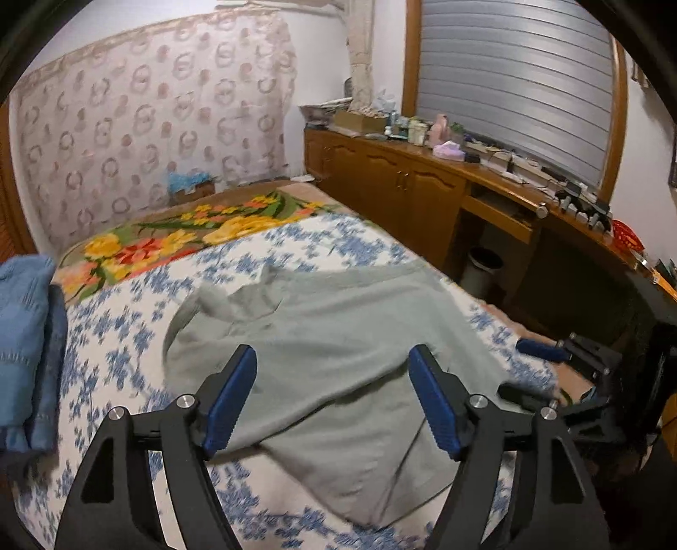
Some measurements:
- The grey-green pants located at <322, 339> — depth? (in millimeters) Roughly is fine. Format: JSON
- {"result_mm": 253}
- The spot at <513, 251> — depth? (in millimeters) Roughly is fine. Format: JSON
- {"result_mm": 1205}
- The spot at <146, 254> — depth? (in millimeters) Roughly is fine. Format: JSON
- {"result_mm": 823}
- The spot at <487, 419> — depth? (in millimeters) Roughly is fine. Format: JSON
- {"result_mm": 61}
